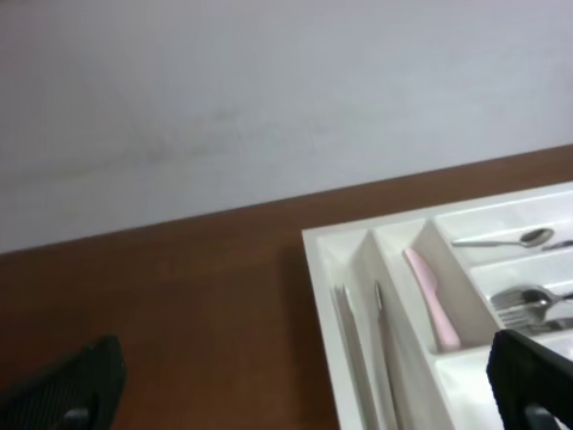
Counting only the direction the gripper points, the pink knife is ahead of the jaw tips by 0.247 meters.
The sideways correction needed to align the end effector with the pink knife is 0.153 meters right.
